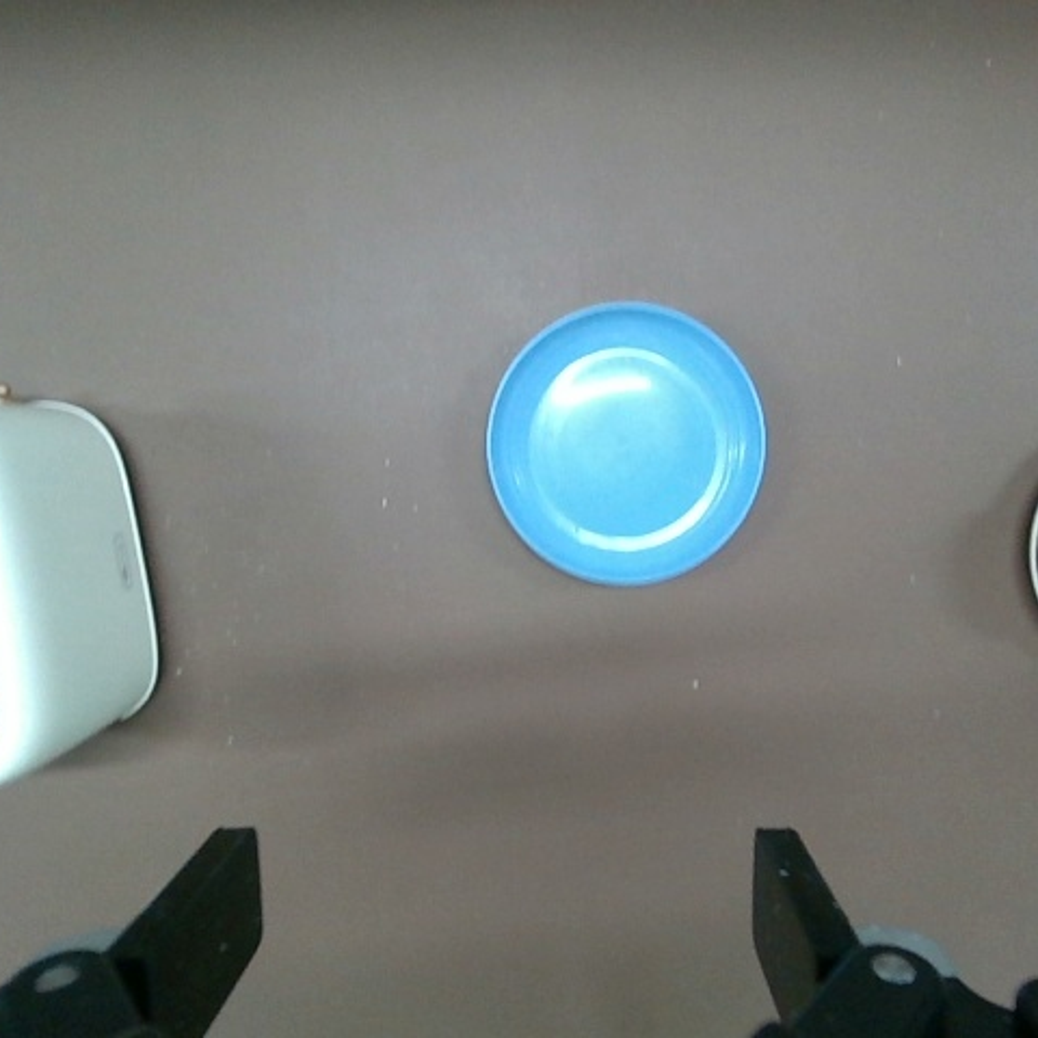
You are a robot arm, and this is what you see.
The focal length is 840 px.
- I'd like to know the width of the blue plate at (626, 422).
[1] 0.20 meters
[2] 0.10 meters
- 1
- Of the two, the white toaster at (9, 628) and the blue plate at (626, 422), which one is farther back?
[1] the blue plate
[2] the white toaster
- 1
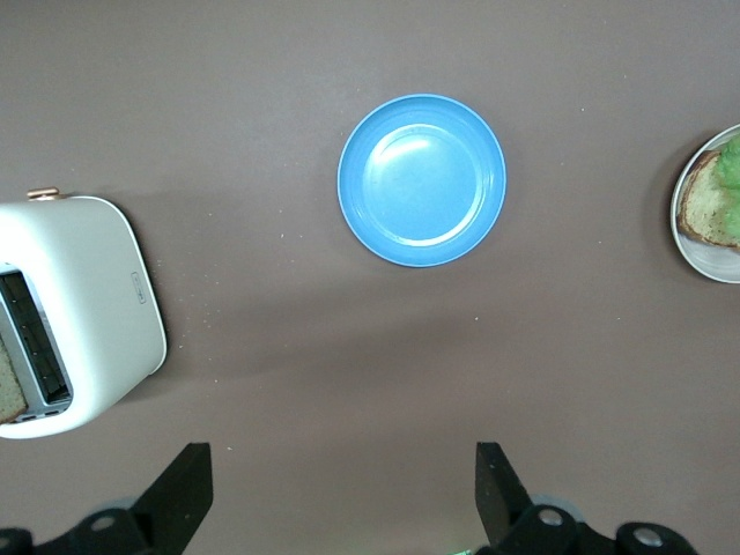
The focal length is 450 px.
- Of the two, the white toaster at (81, 320) and the bread at (705, 201), which one is farther back?
[1] the bread
[2] the white toaster
- 1
